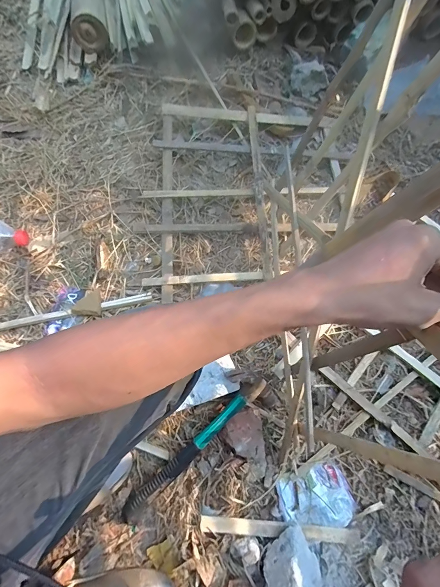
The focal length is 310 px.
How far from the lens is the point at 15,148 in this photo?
76.8cm

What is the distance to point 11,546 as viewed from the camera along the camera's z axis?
30.6 cm

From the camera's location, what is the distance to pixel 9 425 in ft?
0.760

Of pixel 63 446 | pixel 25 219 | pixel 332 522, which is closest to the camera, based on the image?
pixel 63 446

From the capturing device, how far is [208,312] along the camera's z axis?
241 millimetres

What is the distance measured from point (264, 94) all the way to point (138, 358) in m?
0.865

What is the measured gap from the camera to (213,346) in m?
0.245

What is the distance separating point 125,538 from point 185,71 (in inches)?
41.70

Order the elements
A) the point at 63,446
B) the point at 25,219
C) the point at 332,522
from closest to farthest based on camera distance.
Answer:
the point at 63,446
the point at 332,522
the point at 25,219

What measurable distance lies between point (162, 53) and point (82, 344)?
0.909m

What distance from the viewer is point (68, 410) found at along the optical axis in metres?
0.254

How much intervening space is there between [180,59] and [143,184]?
379 mm

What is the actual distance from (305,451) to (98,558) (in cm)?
38.7

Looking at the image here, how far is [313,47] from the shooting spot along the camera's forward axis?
3.084ft

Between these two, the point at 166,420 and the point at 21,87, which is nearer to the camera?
the point at 166,420

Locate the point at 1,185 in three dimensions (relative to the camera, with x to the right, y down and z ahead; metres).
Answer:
(-0.506, -0.250, 0.722)

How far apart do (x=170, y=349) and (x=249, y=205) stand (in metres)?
0.574

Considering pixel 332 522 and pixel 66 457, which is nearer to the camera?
pixel 66 457

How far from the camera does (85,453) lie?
302 mm

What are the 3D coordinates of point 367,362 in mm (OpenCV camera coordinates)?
(295, 138, 623)

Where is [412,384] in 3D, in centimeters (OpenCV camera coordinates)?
(38.5, 18.2, 62.5)

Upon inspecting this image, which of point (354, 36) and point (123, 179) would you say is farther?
point (354, 36)

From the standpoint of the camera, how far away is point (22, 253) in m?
0.672
